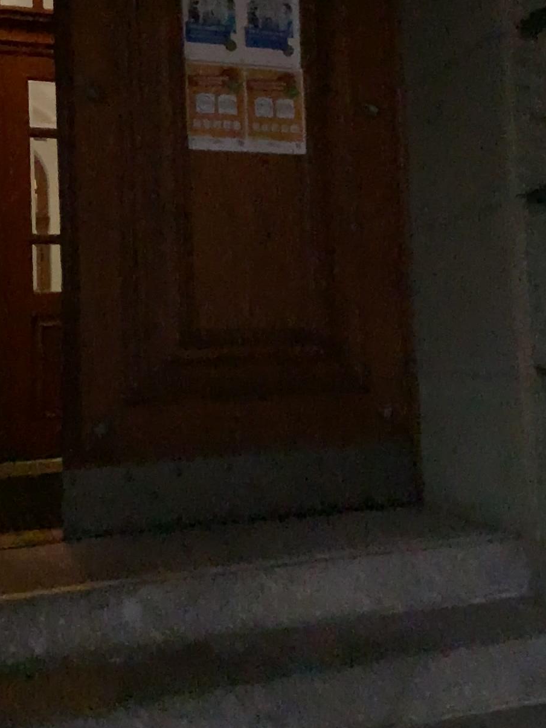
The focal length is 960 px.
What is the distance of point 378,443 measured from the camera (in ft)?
11.1

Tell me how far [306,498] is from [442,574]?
2.25 ft

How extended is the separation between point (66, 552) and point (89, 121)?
53.0 inches

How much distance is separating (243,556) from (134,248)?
1.06 meters

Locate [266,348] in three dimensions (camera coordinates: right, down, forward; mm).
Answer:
(-24, -53, 3231)

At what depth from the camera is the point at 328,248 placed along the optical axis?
333 centimetres

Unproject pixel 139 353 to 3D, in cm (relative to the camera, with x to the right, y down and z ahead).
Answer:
(-43, -4, 308)

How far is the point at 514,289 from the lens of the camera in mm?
2792

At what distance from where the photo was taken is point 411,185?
3.33 m

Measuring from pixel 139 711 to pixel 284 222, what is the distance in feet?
5.56

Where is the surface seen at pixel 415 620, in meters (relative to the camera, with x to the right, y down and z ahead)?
(0.35, 0.63, 2.43)

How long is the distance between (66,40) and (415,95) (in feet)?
3.85

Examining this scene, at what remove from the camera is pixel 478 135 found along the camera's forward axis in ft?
9.64

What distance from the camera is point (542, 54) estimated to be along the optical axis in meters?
2.64

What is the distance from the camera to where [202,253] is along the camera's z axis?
316cm

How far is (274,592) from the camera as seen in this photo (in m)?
2.51

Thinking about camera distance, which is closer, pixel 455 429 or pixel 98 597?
pixel 98 597

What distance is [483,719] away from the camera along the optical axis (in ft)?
7.40

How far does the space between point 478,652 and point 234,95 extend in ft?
6.26
